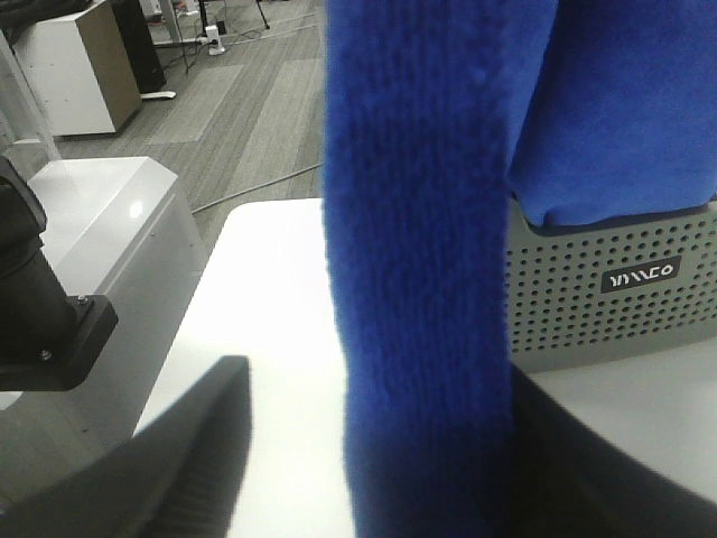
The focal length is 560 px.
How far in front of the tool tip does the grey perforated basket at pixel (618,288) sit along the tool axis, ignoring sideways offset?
approximately 10.4 inches
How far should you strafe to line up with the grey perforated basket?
right by 7.6 inches
